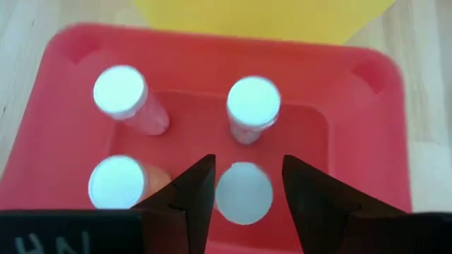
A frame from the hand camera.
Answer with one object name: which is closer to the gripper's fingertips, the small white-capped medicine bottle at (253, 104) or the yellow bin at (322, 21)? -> the small white-capped medicine bottle
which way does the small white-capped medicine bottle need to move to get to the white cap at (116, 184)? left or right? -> left
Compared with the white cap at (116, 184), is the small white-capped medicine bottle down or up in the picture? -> up
